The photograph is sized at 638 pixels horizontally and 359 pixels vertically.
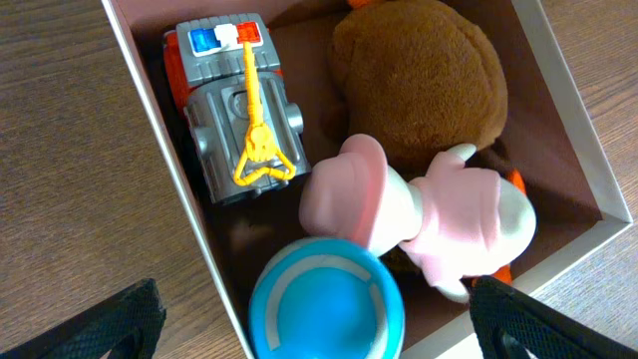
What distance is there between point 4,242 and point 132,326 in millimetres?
146

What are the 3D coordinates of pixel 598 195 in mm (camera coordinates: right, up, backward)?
(146, -8, -168)

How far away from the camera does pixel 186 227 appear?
0.629 feet

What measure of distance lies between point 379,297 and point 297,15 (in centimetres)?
18.5

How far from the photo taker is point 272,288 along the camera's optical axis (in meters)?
0.117

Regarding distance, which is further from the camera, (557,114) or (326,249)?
(557,114)

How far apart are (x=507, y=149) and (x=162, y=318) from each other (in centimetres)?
20.7

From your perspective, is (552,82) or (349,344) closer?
(349,344)

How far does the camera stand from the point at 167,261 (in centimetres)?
18.7

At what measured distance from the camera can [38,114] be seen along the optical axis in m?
0.178

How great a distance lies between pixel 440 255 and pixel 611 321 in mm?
244

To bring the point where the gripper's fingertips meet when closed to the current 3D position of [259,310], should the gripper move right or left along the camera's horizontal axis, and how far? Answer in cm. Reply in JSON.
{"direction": "left", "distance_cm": 2.1}

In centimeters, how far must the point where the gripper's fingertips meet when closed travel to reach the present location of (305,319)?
2.3

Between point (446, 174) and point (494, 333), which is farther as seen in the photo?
point (446, 174)

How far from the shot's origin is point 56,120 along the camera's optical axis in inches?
7.10

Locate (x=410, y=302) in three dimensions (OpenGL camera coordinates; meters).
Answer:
(0.047, -0.064, -0.169)

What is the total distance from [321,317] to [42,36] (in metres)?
0.218

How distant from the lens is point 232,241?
197mm

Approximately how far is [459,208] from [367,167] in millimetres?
47

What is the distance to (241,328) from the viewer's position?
0.366 feet

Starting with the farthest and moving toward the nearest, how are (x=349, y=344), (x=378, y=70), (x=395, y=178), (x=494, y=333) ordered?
(x=378, y=70) > (x=395, y=178) > (x=349, y=344) > (x=494, y=333)

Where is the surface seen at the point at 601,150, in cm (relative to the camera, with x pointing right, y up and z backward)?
(14.2, 1.5, -16.2)

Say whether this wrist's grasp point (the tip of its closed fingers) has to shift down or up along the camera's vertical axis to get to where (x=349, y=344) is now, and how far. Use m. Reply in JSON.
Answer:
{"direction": "down", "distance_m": 0.022}

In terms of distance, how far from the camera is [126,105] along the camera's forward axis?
0.191 meters

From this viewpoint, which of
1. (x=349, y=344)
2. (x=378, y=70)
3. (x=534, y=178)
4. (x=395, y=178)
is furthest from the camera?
(x=534, y=178)

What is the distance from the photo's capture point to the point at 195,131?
0.135 metres

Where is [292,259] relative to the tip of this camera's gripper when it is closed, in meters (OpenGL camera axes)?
(-0.009, 0.005, -0.024)
